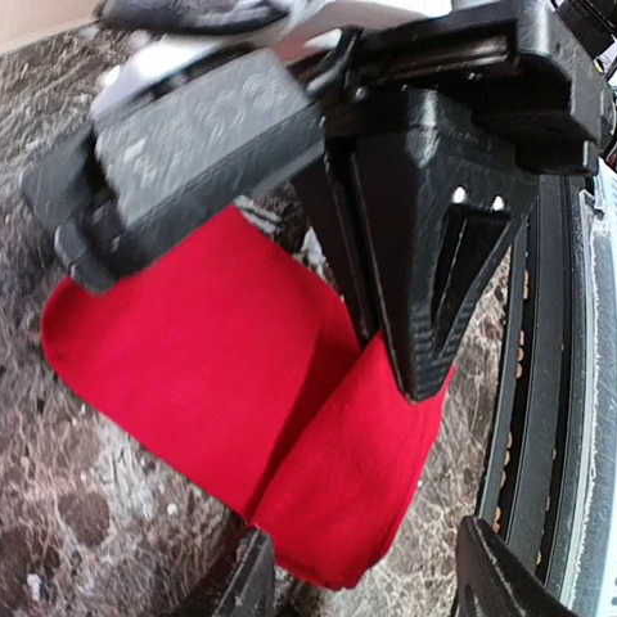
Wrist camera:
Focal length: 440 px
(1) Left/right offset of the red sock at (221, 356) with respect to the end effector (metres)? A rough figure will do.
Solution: left: 0.04 metres
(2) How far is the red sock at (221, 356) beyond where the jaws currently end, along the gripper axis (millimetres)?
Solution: roughly 54 millimetres
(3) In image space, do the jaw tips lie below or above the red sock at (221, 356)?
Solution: below
